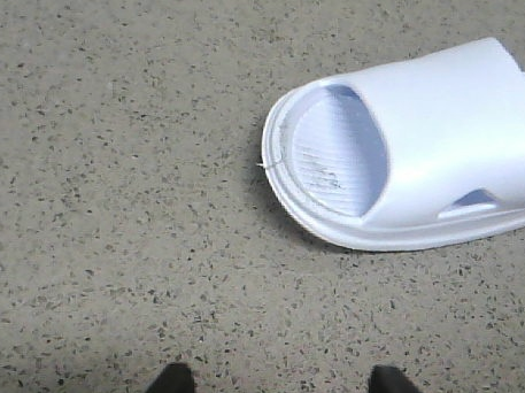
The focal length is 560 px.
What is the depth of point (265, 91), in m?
0.298
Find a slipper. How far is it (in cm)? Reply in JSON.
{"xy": [449, 146], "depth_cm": 24.0}
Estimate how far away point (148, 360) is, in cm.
22.1
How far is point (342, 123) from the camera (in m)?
0.277
